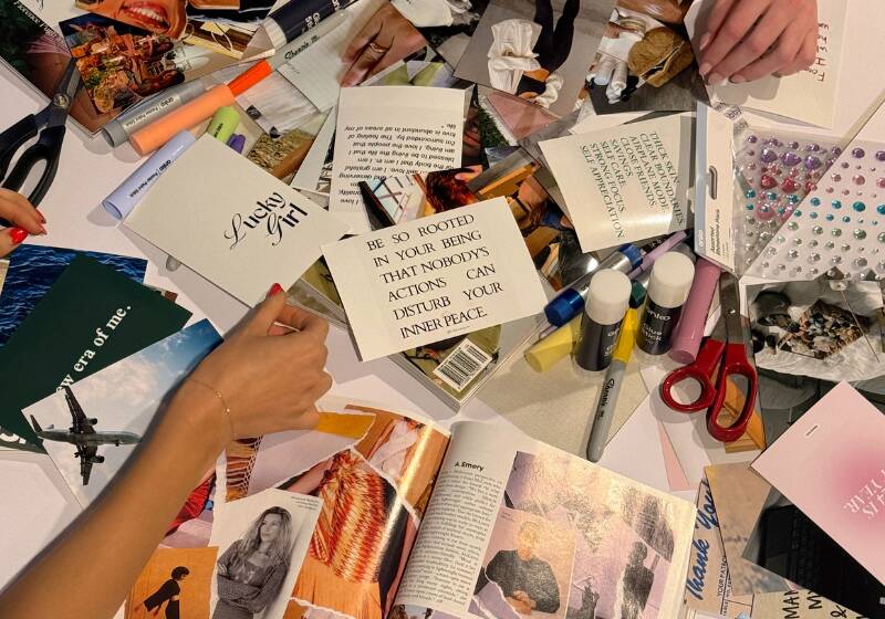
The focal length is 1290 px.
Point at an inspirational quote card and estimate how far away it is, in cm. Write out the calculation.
Position in the image: (232, 221)
Edges: (148, 192), (319, 254)
Span in pixels = √((319 − 148)² + (254 − 192)²) = 182 px
Physical span ≈ 14.9 cm
Depth = focal length × physical span ÷ span in pixels = 1290 × 14.9 ÷ 182 = 105.6 cm
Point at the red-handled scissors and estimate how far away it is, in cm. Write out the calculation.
Position in the image: (729, 368)
Edges: (711, 434), (731, 275)
Span in pixels = √((731 − 711)² + (434 − 275)²) = 160 px
Physical span ≈ 12.3 cm
Depth = focal length × physical span ÷ span in pixels = 1290 × 12.3 ÷ 160 = 99.2 cm
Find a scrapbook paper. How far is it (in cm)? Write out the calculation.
Position in the image: (434, 277)
Edges: (341, 297), (531, 260)
Span in pixels = √((531 − 341)² + (297 − 260)²) = 194 px
Physical span ≈ 15.5 cm
Depth = focal length × physical span ÷ span in pixels = 1290 × 15.5 ÷ 194 = 103.1 cm
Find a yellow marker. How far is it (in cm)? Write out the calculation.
Position in the image: (612, 387)
Edges: (591, 461), (634, 310)
Span in pixels = √((634 − 591)² + (461 − 310)²) = 157 px
Physical span ≈ 12.0 cm
Depth = focal length × physical span ÷ span in pixels = 1290 × 12.0 ÷ 157 = 98.6 cm
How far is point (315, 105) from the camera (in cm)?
112.1
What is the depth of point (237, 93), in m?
1.12
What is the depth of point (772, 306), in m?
1.02
